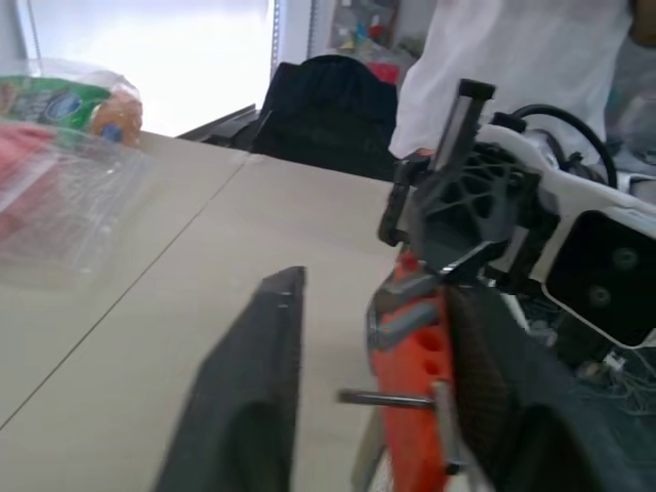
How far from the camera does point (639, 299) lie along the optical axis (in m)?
0.140

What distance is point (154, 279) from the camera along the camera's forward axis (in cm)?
38.5

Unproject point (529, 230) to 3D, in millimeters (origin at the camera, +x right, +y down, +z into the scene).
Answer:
(74, -6, 147)

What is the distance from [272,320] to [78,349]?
0.294 meters

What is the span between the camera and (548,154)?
0.211 meters

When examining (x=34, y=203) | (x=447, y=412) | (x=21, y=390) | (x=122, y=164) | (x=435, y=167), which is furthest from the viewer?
(x=122, y=164)

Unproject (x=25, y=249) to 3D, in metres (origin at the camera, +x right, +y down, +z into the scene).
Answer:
(-0.272, 0.002, 0.360)

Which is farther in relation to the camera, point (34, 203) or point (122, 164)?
point (122, 164)

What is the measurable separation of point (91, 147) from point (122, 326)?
0.266 metres

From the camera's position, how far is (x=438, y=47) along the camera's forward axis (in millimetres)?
743

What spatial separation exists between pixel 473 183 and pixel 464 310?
0.162 feet

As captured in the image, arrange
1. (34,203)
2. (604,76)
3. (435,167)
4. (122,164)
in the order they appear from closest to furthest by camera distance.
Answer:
1. (435,167)
2. (34,203)
3. (122,164)
4. (604,76)

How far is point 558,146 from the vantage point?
22.7 cm

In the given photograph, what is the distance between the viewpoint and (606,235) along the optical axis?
145 millimetres

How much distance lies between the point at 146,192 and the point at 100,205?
0.306ft

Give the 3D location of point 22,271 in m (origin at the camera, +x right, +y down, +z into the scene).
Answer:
(-0.269, 0.021, 0.353)

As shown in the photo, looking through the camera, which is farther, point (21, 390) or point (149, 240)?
point (149, 240)

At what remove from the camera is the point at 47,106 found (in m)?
0.565

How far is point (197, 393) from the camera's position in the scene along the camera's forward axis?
0.223 feet

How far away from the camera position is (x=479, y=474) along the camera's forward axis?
0.224 ft

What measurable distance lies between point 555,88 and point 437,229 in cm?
71.8

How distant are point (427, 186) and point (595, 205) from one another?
8.4cm

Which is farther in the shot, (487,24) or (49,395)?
(487,24)
